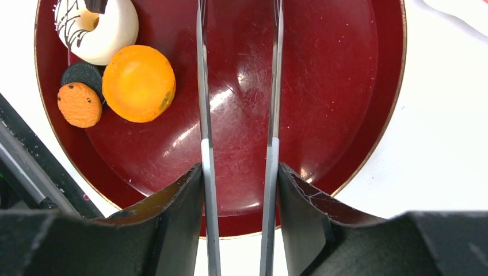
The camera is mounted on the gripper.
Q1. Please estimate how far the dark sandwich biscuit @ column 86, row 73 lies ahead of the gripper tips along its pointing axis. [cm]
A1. 10.3 centimetres ahead.

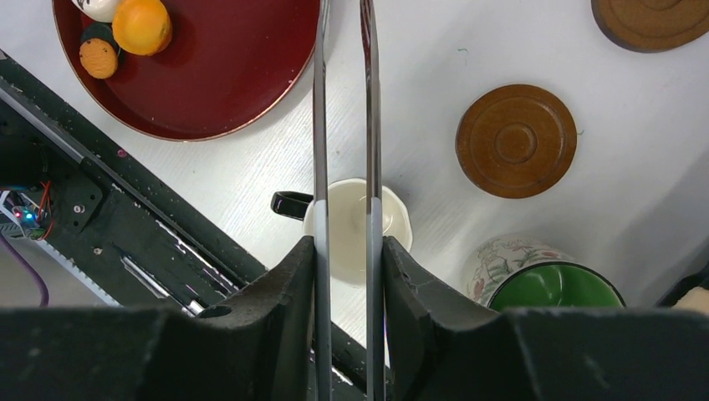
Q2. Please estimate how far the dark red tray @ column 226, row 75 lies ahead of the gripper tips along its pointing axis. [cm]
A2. 27.0 centimetres ahead.

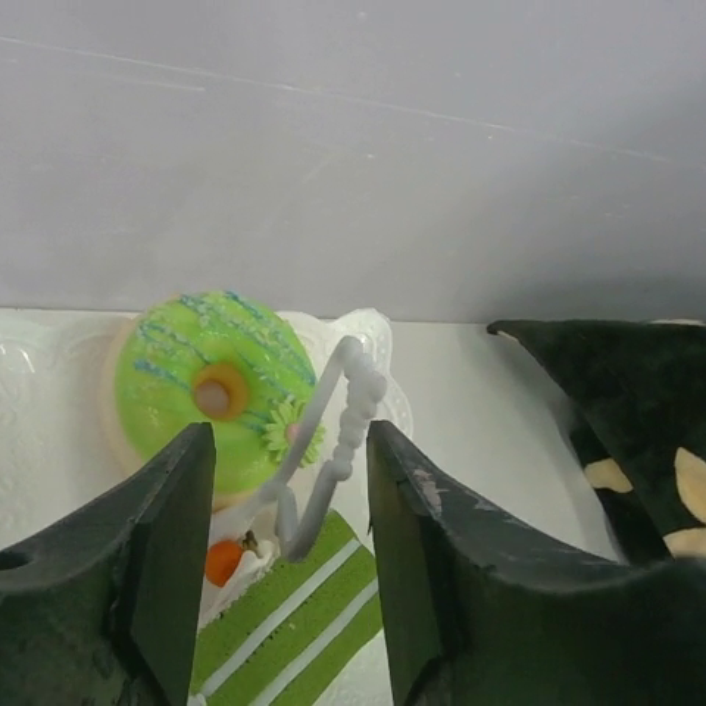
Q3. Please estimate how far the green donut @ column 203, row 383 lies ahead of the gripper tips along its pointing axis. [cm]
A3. 3.7 centimetres ahead.

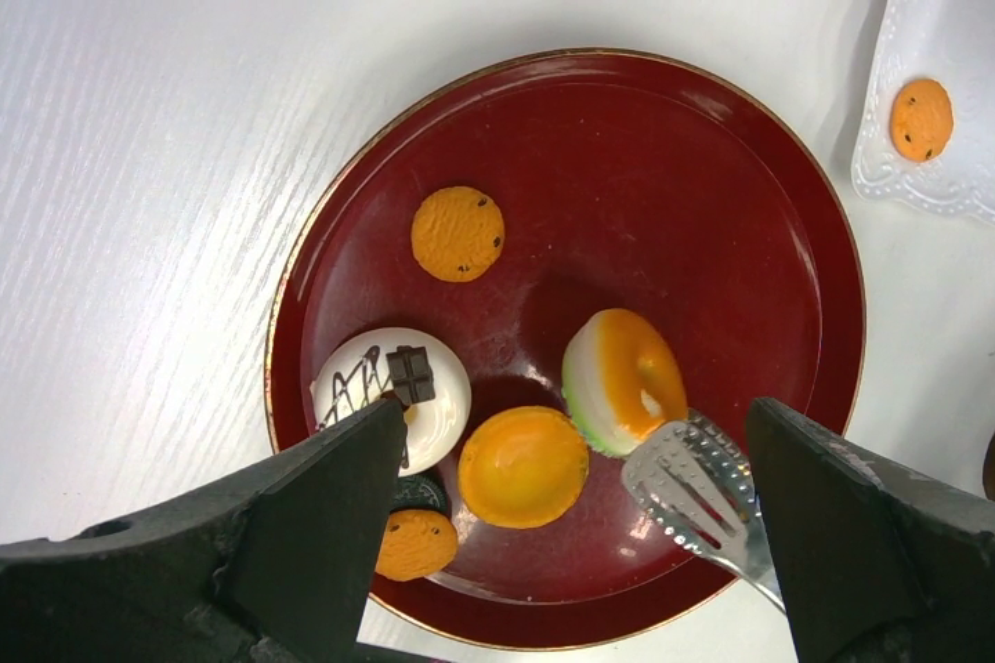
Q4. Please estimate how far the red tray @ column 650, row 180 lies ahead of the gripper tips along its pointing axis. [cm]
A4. 16.5 centimetres ahead.

